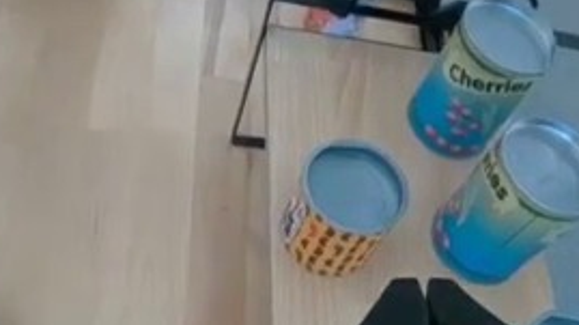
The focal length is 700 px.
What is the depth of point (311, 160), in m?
0.40
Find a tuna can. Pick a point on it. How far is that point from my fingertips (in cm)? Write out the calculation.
Where the fingertips would meet: at (411, 322), depth ≈ 10.9 cm
Tuna can: at (349, 205), depth ≈ 40.4 cm
Forward = object depth - fingertip depth = 40.4 - 10.9 = 29.5 cm
Right of the fingertips ≈ -0.7 cm
Down from the fingertips ≈ -1.8 cm
Distance = √(forward² + right² + down²) = √(29.5² + (-0.7)² + (-1.8)²) = 29.6 cm
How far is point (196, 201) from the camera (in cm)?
60.3
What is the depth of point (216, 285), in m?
0.57
